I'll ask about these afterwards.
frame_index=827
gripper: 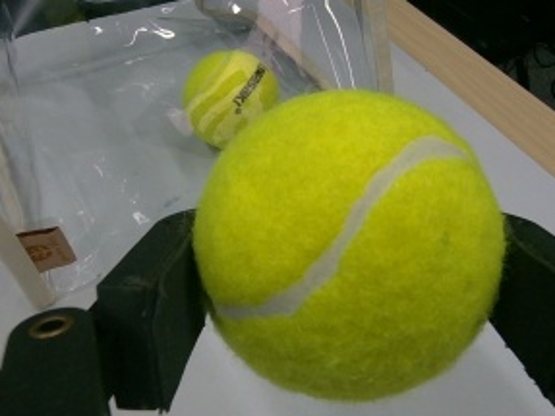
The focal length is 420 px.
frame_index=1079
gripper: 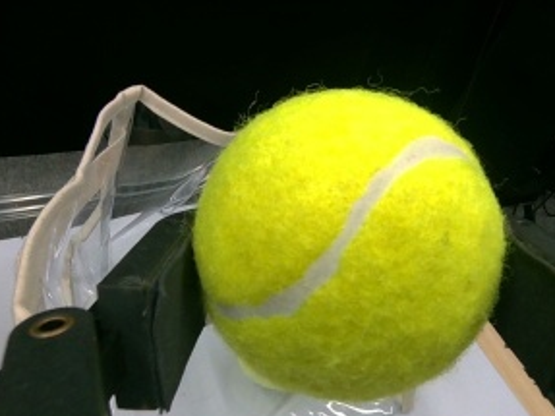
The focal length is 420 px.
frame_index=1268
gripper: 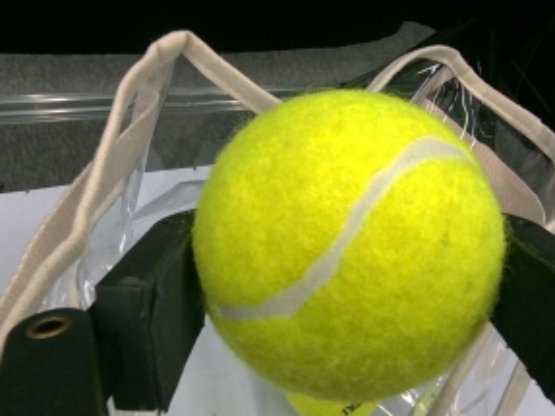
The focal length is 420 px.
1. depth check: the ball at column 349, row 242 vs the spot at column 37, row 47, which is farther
the spot at column 37, row 47
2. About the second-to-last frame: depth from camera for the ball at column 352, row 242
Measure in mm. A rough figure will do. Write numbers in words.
sixty-five millimetres
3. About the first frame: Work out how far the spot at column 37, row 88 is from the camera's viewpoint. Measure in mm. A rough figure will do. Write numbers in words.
three hundred fifty millimetres
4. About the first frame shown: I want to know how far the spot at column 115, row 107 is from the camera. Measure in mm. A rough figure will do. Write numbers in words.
three hundred thirty-nine millimetres
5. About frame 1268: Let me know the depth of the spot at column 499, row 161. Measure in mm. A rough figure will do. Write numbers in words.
two hundred eighty-one millimetres
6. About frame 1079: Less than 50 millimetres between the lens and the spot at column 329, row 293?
nope
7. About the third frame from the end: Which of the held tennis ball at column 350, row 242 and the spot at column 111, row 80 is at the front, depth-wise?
the held tennis ball at column 350, row 242
